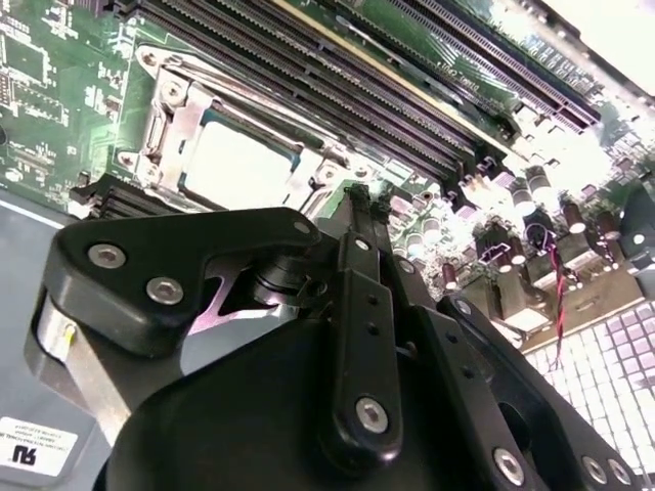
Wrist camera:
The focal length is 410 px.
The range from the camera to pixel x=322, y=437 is 6.1 centimeters.
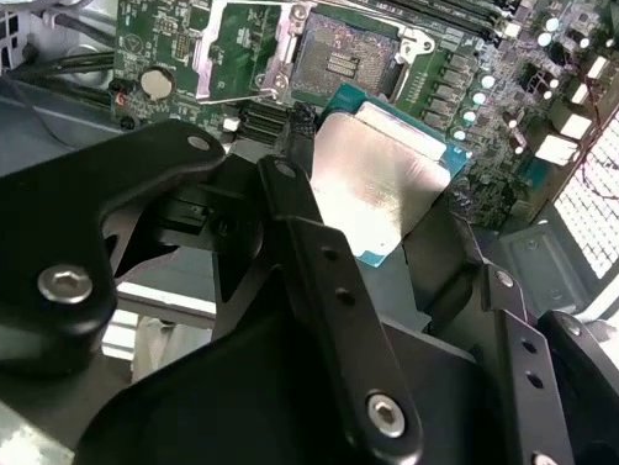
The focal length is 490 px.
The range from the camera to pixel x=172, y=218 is 10.2 centimeters.
